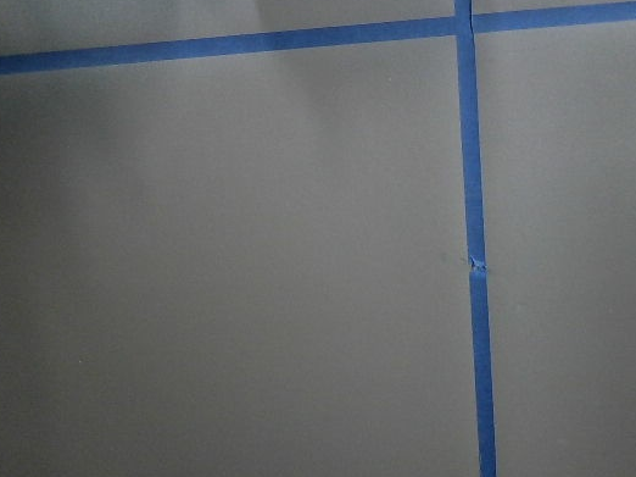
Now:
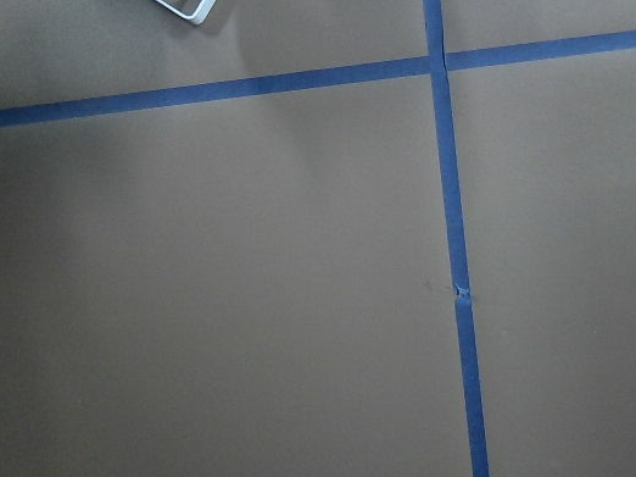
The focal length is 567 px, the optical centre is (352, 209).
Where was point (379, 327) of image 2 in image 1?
[390, 297]
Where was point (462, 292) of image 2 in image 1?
[477, 264]
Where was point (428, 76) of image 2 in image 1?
[453, 37]
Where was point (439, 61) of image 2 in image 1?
[465, 22]
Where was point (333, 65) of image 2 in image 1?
[354, 22]
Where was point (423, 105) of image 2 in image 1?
[446, 68]
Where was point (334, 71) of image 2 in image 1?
[355, 28]
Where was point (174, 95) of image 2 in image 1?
[187, 48]
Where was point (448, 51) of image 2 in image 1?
[476, 12]
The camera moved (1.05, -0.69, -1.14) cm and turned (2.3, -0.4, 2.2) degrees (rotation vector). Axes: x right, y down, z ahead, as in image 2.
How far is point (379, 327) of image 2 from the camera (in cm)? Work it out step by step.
Match in image 1: (390, 297)
Lens distortion: small
Without the rotation = (390, 297) rotated by (-2.3, 0.4, -2.2) degrees = (398, 319)
Parallax in x = 398 - 379 = 19 px
Pixels from centre = 398 - 352 = 46 px
Depth = (focal length × move right - pixels from centre × move ahead) / parallax = (567 × 1.05 - 46 × (-1.14)) / 19 = (595.35 - (-52.44)) / 19 = 647.79 / 19 = 34.1 cm
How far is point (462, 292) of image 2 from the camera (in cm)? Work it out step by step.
Match in image 1: (477, 264)
Lens distortion: small
Without the rotation = (477, 264) rotated by (-2.3, 0.4, -2.2) degrees = (484, 282)
Parallax in x = 484 - 462 = 22 px
Pixels from centre = 484 - 352 = 132 px
Depth = (focal length × move right - pixels from centre × move ahead) / parallax = (567 × 1.05 - 132 × (-1.14)) / 22 = (595.35 - (-150.48)) / 22 = 745.83 / 22 = 33.9 cm
